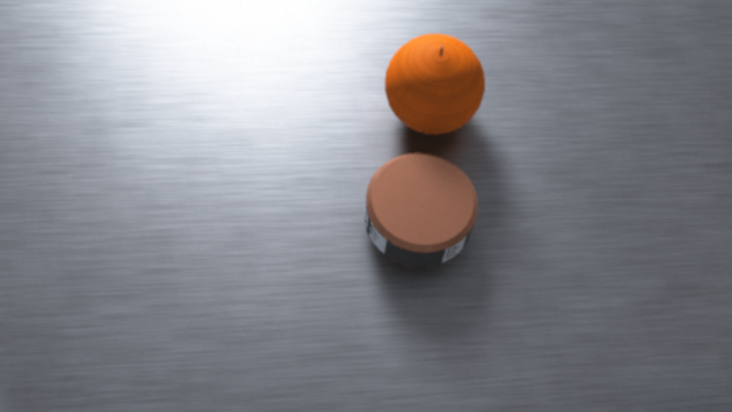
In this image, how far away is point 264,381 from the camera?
62.0cm

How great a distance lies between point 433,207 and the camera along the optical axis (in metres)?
0.65

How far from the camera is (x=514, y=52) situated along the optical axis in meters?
0.77

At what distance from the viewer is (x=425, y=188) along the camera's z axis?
66.1 cm

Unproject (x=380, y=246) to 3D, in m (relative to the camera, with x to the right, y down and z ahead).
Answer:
(0.012, 0.031, 0.660)

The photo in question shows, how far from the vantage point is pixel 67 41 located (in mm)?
751

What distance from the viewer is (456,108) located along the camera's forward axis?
2.215 ft

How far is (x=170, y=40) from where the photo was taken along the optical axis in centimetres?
75.8

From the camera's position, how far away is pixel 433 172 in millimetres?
668

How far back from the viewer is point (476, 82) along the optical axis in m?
0.68

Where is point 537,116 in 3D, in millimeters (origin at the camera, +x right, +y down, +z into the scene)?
(146, -76, 741)
